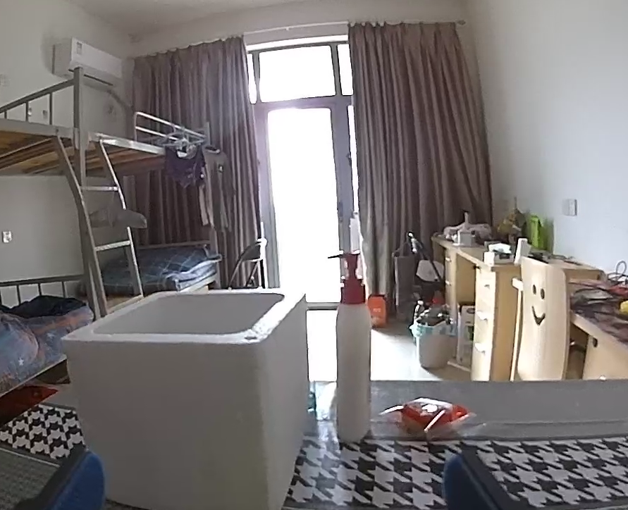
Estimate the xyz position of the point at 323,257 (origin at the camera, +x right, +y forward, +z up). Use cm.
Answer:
(8.6, 407.5, -2.2)

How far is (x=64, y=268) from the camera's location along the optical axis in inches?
119.83

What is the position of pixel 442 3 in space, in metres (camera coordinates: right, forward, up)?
(1.253, 3.502, 2.441)

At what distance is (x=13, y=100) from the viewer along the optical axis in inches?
96.75

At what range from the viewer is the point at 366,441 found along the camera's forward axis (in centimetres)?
42.4

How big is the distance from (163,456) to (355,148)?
373.8 centimetres

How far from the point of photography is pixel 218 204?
3.84 metres

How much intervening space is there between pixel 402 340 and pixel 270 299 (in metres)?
2.84

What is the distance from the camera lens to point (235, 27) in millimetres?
3767

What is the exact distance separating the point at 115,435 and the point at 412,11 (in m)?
4.24

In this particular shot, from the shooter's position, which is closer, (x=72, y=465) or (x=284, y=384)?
(x=72, y=465)

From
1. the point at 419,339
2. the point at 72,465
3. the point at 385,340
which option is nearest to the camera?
the point at 72,465

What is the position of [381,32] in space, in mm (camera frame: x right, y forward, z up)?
(656, 3620, 2097)

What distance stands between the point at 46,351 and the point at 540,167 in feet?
9.34

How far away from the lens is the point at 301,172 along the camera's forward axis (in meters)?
4.04

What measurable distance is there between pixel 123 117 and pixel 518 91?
11.710ft

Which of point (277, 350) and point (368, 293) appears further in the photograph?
point (368, 293)

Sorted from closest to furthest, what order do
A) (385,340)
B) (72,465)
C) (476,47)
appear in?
(72,465) → (385,340) → (476,47)

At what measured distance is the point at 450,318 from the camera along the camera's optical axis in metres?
2.63

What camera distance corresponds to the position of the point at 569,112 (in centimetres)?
191.0

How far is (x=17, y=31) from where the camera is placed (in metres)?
2.38

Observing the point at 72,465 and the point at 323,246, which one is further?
the point at 323,246

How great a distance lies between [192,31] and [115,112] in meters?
1.11
